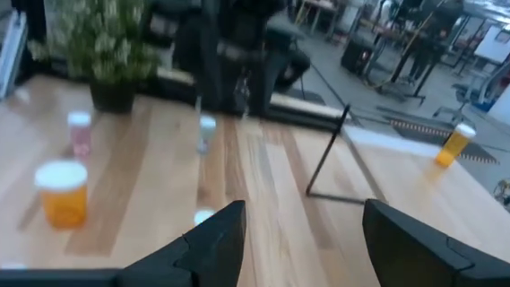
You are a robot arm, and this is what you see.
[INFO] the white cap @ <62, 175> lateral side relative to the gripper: left
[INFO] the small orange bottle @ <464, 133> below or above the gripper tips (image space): above
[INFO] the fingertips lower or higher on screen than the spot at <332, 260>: higher
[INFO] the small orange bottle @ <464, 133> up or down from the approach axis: down
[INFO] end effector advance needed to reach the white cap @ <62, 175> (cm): 18.1
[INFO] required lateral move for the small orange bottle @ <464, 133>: right
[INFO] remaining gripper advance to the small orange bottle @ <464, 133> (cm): 29.3
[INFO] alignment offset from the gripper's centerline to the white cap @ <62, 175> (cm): 24.0 to the left, 6.3 down
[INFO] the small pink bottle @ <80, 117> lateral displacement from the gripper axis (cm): 28.7 to the left
